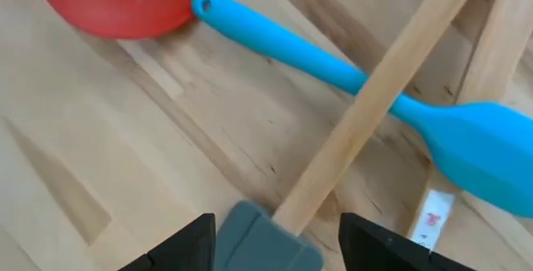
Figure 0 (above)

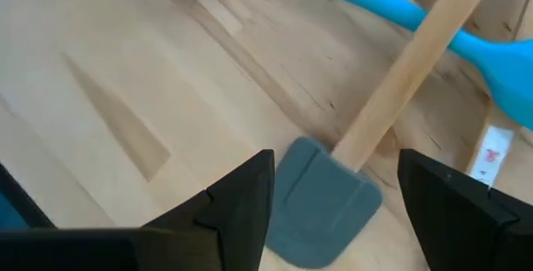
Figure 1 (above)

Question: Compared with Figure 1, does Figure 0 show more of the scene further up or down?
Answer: up

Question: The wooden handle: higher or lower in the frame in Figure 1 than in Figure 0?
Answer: higher

